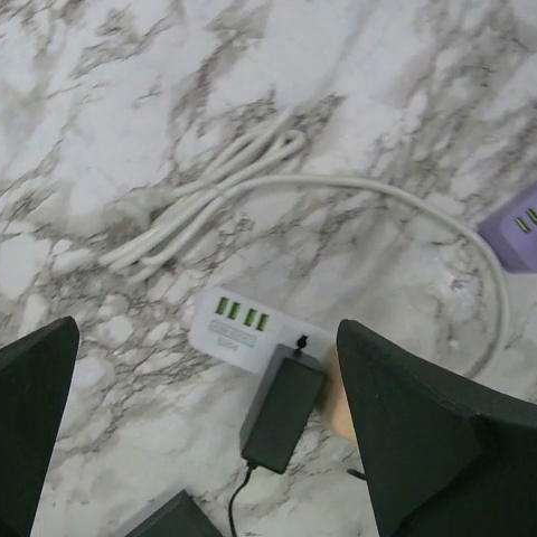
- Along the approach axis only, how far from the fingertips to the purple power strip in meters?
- approximately 0.136 m
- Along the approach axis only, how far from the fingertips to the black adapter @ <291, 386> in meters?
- approximately 0.039 m
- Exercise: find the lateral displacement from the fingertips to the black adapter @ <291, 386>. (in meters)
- 0.047 m to the right
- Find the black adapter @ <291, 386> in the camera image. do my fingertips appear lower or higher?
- higher
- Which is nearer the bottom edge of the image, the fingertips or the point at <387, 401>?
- the point at <387, 401>
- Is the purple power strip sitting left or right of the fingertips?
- right
